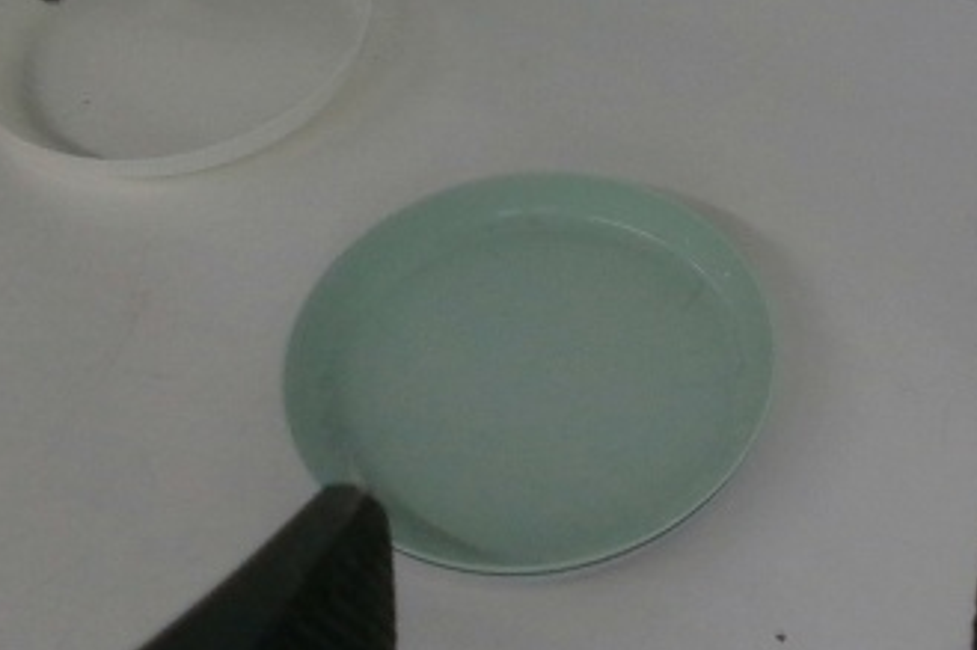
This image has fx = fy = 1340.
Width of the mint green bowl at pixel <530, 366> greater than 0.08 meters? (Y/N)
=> Y.
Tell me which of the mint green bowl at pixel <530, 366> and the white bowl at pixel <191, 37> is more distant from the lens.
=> The white bowl.
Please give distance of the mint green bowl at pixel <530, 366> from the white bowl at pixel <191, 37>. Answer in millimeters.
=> Approx. 262 millimeters.
